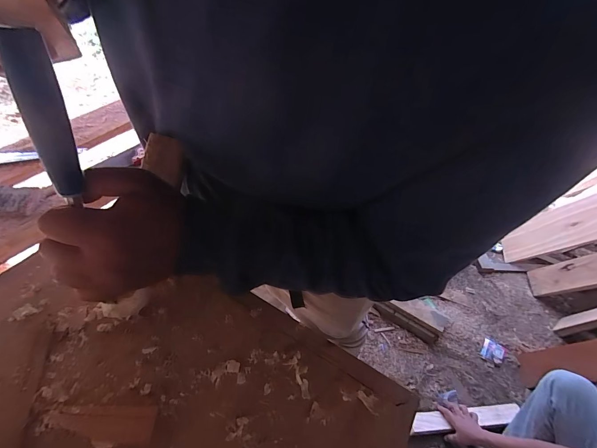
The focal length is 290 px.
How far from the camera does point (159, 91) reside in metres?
0.278

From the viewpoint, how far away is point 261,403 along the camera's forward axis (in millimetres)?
263

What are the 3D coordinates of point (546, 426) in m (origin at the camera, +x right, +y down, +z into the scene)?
(0.714, 0.582, 0.831)

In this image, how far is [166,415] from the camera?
25.4cm

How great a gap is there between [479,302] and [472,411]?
1.568 ft

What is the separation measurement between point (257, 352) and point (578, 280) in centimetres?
150.2

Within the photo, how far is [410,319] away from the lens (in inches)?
47.28

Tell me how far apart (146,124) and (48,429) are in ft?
0.979

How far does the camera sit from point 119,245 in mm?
248

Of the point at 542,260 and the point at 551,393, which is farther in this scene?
the point at 542,260

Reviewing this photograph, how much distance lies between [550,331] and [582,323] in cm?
11.4

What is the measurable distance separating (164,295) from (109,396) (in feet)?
0.334

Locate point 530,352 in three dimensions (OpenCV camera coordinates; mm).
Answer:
(915, 507, 1139)

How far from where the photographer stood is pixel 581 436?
29.78 inches

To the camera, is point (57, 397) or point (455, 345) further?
point (455, 345)

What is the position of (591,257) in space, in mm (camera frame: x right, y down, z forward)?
(1175, 133, 1157)

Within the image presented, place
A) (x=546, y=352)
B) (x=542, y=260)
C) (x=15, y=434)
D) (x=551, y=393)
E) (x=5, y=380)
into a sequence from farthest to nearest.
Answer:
(x=542, y=260), (x=546, y=352), (x=551, y=393), (x=5, y=380), (x=15, y=434)

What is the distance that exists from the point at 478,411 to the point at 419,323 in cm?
33.3

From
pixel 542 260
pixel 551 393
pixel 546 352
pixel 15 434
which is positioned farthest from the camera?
pixel 542 260

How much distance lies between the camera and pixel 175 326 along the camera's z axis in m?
0.307

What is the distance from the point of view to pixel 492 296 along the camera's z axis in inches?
52.32

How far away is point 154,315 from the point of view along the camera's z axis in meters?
0.313

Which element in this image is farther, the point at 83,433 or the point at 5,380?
the point at 5,380
